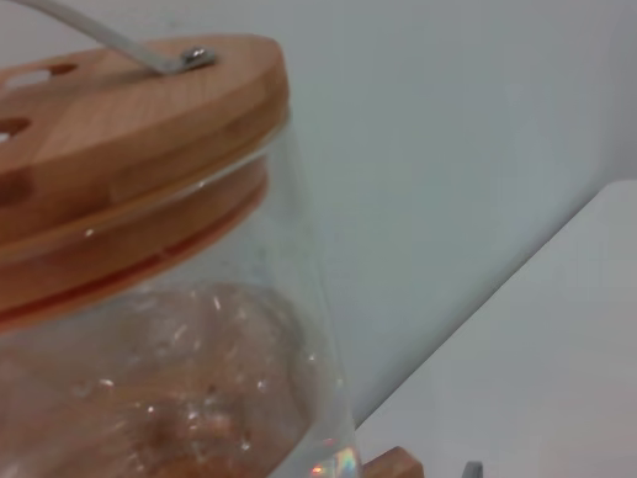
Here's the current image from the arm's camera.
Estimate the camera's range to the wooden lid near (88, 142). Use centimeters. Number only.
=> 14.9
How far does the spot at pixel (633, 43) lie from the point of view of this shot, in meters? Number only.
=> 0.824
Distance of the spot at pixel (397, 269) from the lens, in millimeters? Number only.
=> 569
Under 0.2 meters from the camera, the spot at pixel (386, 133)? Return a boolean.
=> False
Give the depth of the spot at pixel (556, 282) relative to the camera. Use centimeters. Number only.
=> 67.3
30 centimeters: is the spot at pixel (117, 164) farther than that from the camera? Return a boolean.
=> False
